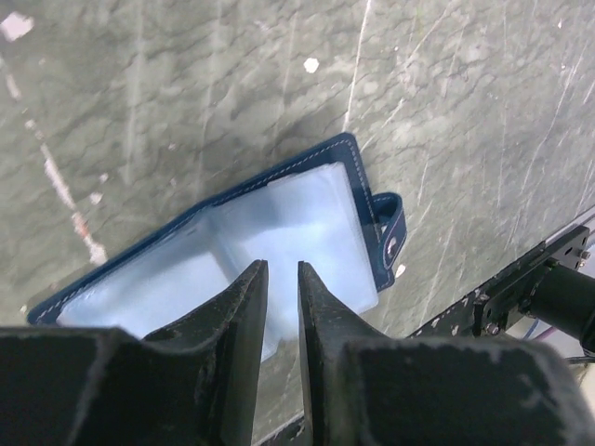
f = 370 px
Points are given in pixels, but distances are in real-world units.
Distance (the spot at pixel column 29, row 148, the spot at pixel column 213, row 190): 7.0 centimetres.
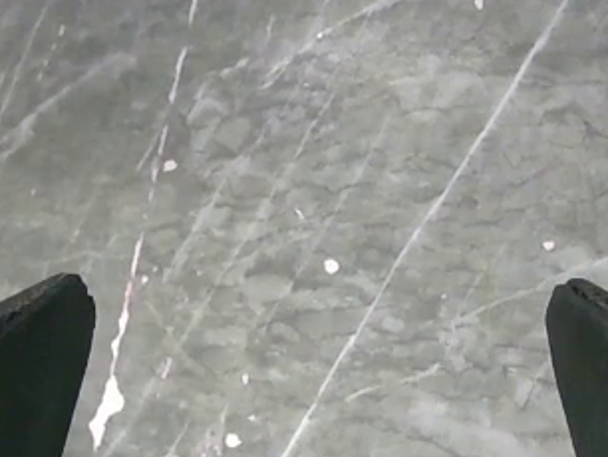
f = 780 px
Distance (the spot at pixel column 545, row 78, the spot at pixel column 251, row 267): 16.0 centimetres.
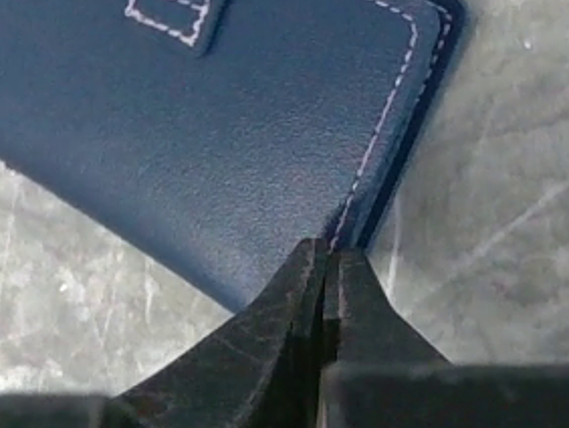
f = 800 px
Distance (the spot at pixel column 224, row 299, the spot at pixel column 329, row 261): 4.1 centimetres.
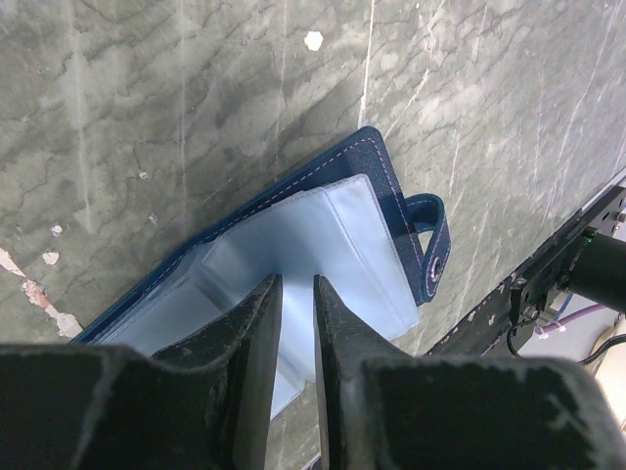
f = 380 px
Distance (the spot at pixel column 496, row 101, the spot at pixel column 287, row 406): 20.8 centimetres.
